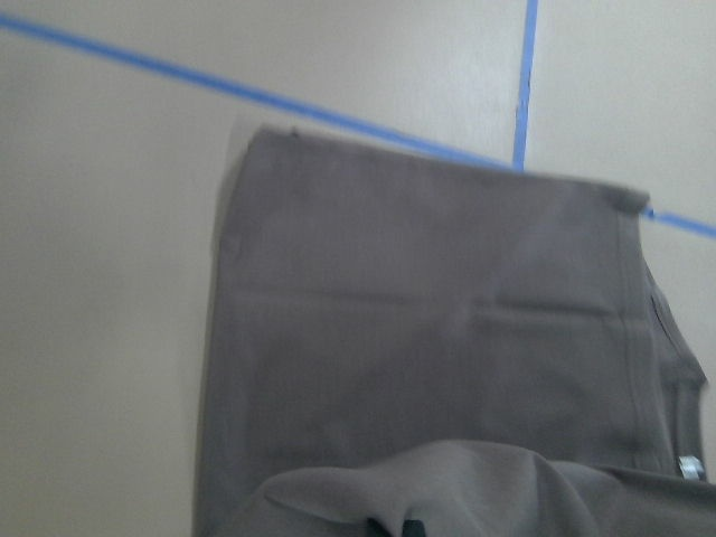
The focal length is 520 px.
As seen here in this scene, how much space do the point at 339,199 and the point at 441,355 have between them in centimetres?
13.2

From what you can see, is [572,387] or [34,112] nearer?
[34,112]

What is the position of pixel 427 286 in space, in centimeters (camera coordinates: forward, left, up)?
(37.4, -5.0, -1.1)

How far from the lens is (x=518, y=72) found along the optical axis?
1.419ft

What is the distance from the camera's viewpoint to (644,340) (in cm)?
40.5

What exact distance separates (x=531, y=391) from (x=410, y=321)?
10.3 centimetres

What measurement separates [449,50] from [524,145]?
0.098m

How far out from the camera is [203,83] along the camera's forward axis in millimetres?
367

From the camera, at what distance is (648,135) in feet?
1.477

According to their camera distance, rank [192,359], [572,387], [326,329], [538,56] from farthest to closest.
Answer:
[538,56] → [572,387] → [326,329] → [192,359]

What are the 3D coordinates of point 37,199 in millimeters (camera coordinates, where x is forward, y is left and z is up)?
(327, 202, 45)

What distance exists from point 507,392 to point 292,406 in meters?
0.153

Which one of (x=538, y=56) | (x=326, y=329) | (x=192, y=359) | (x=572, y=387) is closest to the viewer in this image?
(x=192, y=359)

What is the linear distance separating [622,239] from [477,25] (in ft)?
0.700

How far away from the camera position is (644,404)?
39.3 cm

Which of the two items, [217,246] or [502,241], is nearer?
[217,246]

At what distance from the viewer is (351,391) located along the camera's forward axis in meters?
0.346

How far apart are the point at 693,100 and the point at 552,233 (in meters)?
0.210

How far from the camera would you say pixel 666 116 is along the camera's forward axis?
0.460m

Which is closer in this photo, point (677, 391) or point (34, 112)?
point (34, 112)

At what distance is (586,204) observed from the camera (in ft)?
1.376

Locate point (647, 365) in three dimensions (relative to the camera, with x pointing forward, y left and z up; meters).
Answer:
(0.401, -0.223, -0.072)

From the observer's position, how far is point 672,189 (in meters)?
0.444
